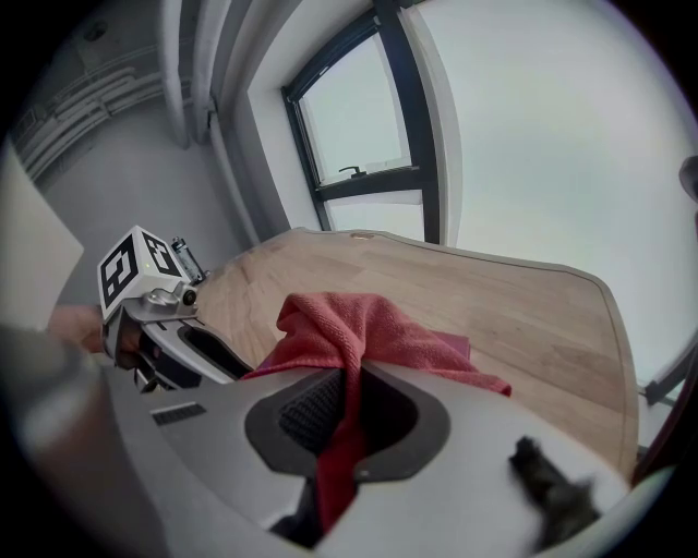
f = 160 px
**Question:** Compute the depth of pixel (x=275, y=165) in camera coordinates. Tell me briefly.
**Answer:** Roughly 0.958 metres.

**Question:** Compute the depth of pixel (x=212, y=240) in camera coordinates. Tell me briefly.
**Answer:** Roughly 1.477 metres.

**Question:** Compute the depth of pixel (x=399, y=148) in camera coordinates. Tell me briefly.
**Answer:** Roughly 0.668 metres.

